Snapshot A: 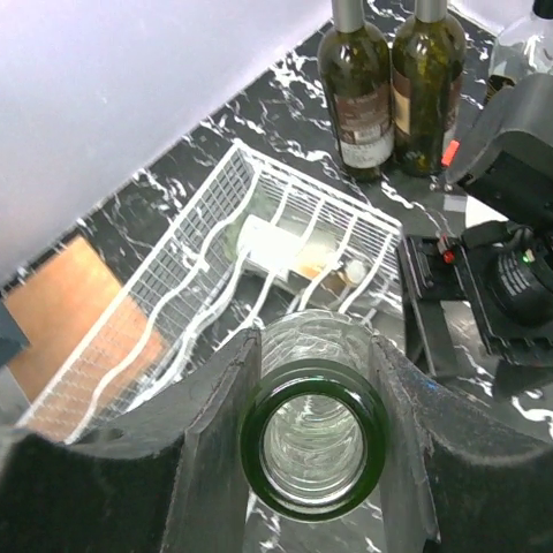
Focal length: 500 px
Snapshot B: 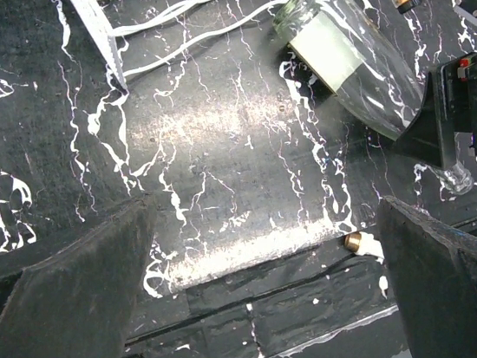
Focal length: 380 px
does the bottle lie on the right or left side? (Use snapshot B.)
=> Right.
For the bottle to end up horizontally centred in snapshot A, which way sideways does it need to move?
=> Left.
